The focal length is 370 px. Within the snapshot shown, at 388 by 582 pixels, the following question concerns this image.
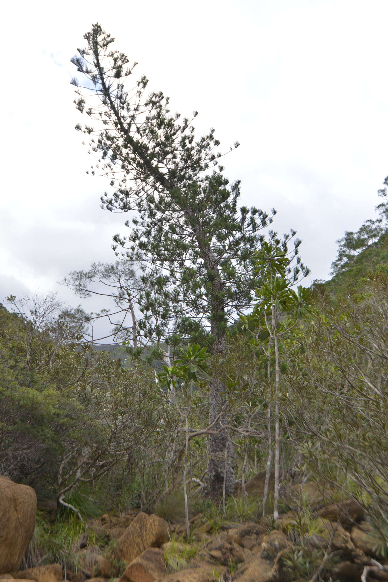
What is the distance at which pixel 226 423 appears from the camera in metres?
7.09

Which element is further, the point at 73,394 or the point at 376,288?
the point at 73,394

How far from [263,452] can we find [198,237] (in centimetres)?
491

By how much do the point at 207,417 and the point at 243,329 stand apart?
3.03 m

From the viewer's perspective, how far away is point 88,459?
5320 millimetres

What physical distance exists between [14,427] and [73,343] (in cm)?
467

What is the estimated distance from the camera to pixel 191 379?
616 cm

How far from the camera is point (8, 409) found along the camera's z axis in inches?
167

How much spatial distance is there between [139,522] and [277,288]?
3.70 metres

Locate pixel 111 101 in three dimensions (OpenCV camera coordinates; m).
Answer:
(-2.01, -4.61, 8.98)

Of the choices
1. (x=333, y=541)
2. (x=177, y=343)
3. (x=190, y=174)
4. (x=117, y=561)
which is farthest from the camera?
(x=190, y=174)

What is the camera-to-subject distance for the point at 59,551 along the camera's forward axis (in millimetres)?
3848

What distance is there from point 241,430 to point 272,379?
2.76 ft

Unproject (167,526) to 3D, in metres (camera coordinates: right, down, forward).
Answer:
(-0.32, 2.79, 4.37)

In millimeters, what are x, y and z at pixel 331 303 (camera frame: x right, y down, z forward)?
(1600, 144, 4297)

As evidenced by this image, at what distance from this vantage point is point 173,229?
27.5 feet

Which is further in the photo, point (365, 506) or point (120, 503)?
point (120, 503)

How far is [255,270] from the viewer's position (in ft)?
23.7

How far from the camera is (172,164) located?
9.43 meters

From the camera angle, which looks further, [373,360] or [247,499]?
[247,499]

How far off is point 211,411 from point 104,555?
11.7 feet

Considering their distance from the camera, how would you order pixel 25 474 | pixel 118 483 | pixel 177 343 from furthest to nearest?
pixel 177 343, pixel 118 483, pixel 25 474

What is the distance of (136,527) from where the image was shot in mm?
4055
